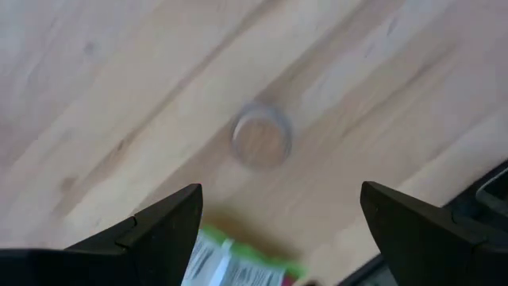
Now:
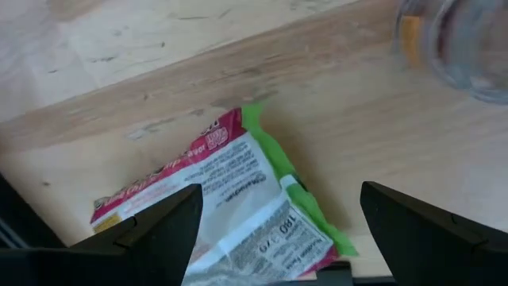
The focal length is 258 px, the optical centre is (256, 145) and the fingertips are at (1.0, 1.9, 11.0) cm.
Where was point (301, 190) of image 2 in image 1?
[239, 244]
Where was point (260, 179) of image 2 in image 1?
[210, 253]
